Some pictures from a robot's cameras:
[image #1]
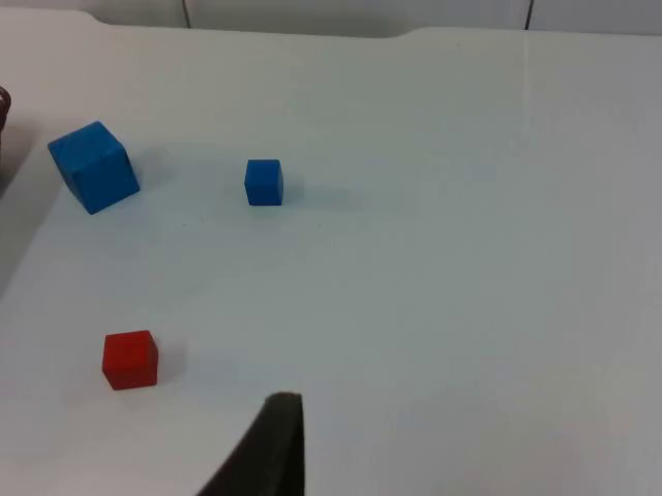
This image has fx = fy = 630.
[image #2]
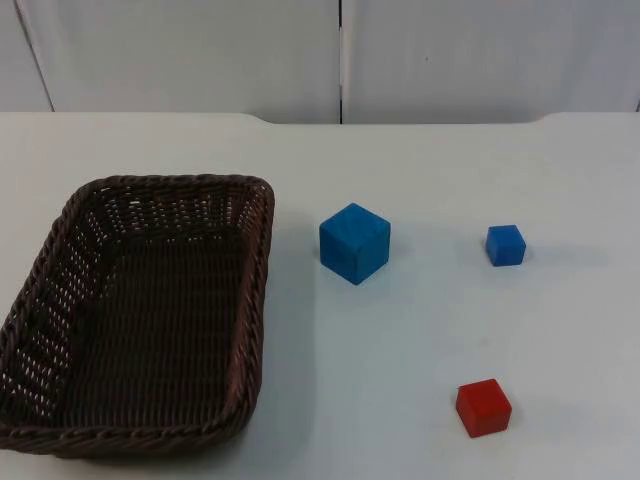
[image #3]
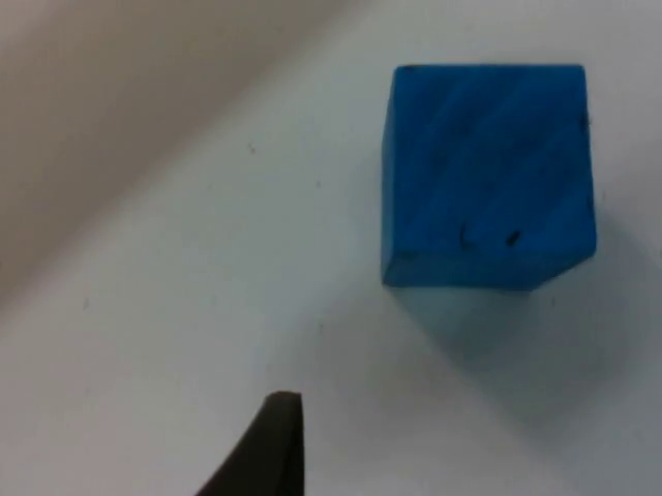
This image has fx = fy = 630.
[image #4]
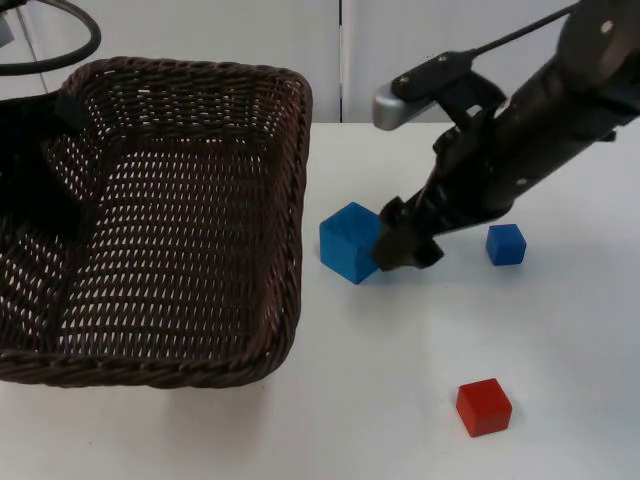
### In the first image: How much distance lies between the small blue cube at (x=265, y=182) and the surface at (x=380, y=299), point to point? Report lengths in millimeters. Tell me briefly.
Around 143 mm.

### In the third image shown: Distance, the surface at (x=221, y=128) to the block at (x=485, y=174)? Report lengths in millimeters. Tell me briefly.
~101 mm

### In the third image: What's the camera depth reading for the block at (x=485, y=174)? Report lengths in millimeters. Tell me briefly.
Around 148 mm.

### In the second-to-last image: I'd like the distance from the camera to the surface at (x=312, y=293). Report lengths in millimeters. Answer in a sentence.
I'd say 201 mm.

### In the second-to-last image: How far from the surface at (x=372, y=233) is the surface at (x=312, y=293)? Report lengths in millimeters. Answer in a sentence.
They're about 28 mm apart.

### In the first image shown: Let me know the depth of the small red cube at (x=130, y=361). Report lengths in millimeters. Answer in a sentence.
It's roughly 425 mm from the lens.

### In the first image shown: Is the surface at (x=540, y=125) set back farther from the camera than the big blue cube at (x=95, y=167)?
yes

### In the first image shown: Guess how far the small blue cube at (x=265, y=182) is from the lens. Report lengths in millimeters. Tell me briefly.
Close to 533 mm.

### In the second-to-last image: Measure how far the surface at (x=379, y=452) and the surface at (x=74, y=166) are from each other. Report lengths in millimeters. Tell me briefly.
Straight line: 135 mm.

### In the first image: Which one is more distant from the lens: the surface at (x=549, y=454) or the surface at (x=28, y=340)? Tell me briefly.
The surface at (x=28, y=340), I'd say.

